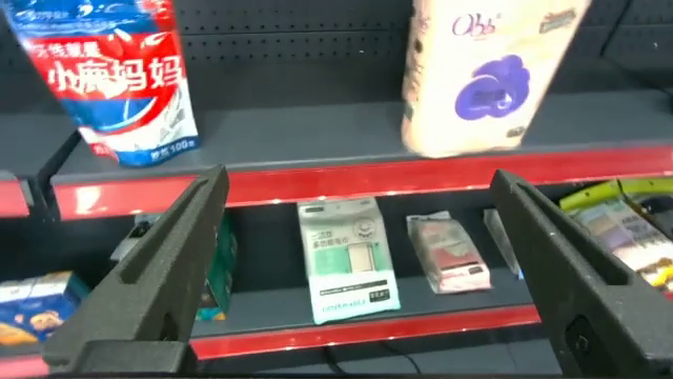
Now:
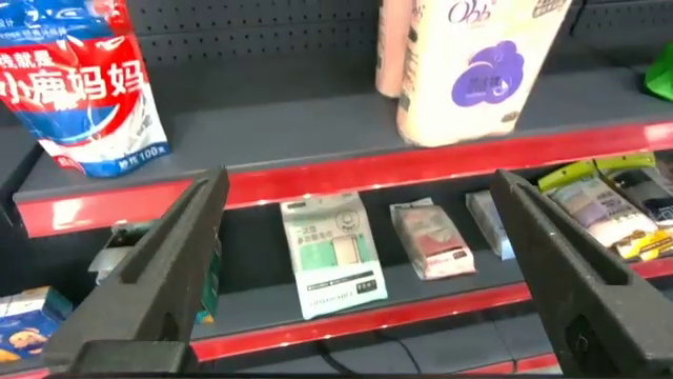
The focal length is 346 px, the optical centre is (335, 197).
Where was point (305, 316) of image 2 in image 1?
[316, 321]
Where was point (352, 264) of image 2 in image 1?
[366, 272]
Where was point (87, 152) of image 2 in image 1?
[122, 141]
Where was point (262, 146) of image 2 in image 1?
[288, 146]
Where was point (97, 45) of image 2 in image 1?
[141, 40]
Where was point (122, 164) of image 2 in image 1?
[154, 155]
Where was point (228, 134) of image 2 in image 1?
[256, 132]
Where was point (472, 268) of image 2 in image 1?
[488, 285]
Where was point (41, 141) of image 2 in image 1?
[81, 129]
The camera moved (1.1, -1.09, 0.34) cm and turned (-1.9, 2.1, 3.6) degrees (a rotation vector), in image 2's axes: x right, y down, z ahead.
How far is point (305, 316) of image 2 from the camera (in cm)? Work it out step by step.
In image 1: (316, 321)
Lens distortion: small
Without the rotation = (316, 321) rotated by (1.9, -2.1, -3.6) degrees = (311, 310)
Disparity in x = 311 - 305 = 6 px, too small to triangulate
Estimated depth: about 64.7 cm
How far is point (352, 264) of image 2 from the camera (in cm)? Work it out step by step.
In image 1: (366, 272)
Lens distortion: small
Without the rotation = (366, 272) rotated by (1.9, -2.1, -3.6) degrees = (357, 258)
Disparity in y = 258 - 264 = -6 px, too small to triangulate
Estimated depth: about 68.5 cm
